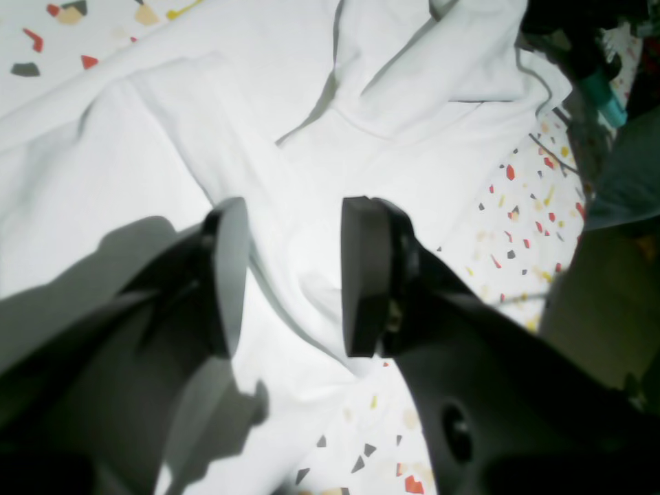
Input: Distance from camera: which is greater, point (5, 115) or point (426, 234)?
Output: point (426, 234)
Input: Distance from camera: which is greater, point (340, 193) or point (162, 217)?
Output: point (340, 193)
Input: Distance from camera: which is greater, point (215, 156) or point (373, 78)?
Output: point (373, 78)
